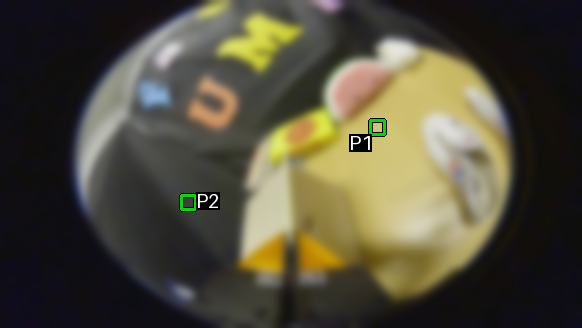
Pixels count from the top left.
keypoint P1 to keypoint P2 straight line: 107.4cm.
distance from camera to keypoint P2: 73.7cm.
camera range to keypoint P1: 34.7cm.
